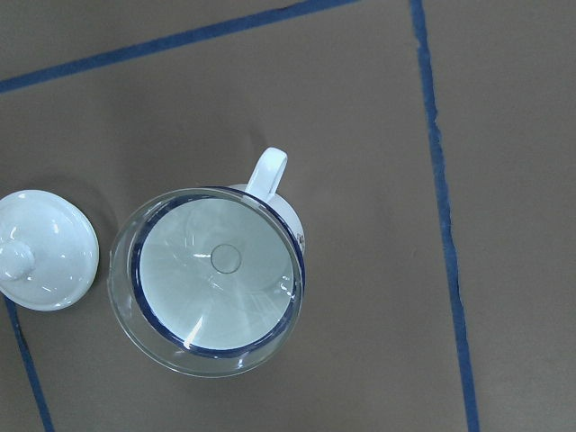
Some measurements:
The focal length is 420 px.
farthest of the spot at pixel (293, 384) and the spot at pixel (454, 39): The spot at pixel (293, 384).
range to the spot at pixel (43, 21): 34.2 cm.
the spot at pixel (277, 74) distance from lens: 33.1 cm.
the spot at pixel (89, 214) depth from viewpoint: 37.0 cm.
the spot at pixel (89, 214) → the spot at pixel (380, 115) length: 26.3 cm.
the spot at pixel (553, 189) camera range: 32.3 cm.
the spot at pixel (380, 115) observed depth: 32.8 cm.
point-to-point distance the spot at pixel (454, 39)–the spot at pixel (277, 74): 13.6 cm.
